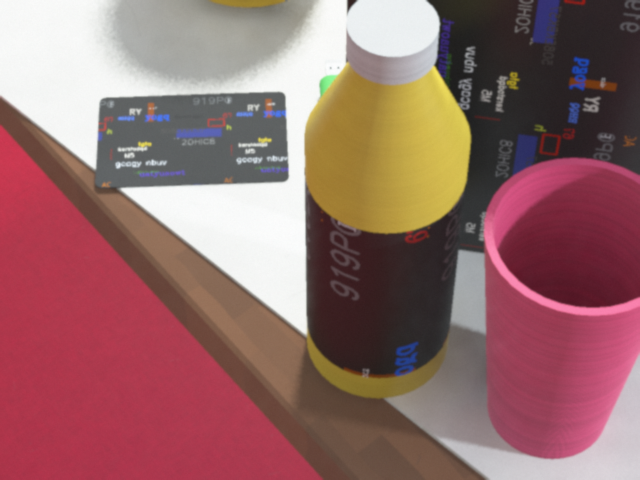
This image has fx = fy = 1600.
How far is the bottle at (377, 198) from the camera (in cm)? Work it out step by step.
Real size: about 5.6 cm
Edge pixels: (305, 198), (464, 198)
Apparent size = 464 - 305 = 159 px
Distance from the camera = focal length * real size / apparent size = 1600 * 5.6 / 159 = 56.4 cm
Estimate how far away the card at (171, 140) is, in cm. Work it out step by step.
Real size: about 8.6 cm
Edge pixels: (97, 143), (287, 136)
Apparent size = sqrt((287 - 97)^2 + (143 - 136)^2) = 190 px
Distance from the camera = focal length * real size / apparent size = 1600 * 8.6 / 190 = 72.4 cm
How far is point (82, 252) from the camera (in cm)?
176.8
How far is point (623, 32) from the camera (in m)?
0.568
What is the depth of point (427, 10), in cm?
51.7
